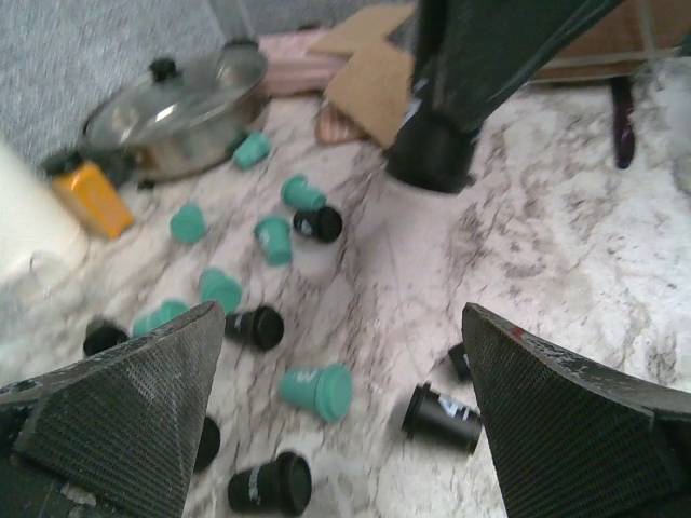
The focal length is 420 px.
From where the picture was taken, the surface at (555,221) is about thirty-six centimetres away.
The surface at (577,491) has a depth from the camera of eight centimetres.
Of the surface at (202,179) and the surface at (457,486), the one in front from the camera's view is the surface at (457,486).
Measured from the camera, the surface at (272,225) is forty centimetres away.
